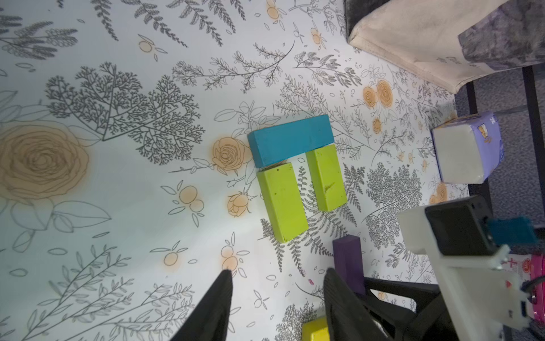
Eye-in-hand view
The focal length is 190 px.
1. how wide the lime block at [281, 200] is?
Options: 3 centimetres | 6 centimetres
3 centimetres
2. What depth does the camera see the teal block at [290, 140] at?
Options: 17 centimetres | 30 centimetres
17 centimetres
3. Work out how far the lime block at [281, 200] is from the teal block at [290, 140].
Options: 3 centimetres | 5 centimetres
5 centimetres
